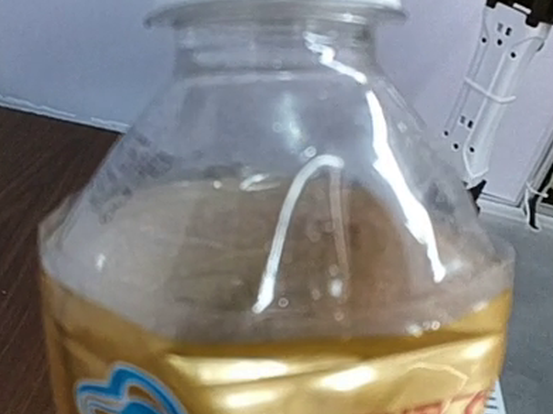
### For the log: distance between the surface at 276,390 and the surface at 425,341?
1.9 cm

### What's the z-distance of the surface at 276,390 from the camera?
4.8 cm

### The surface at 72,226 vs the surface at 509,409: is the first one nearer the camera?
Yes

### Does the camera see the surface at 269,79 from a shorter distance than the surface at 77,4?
Yes

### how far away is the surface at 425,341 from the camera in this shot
5.4 cm

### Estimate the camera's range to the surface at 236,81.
6.0 cm

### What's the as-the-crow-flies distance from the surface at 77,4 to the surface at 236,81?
72.9 cm

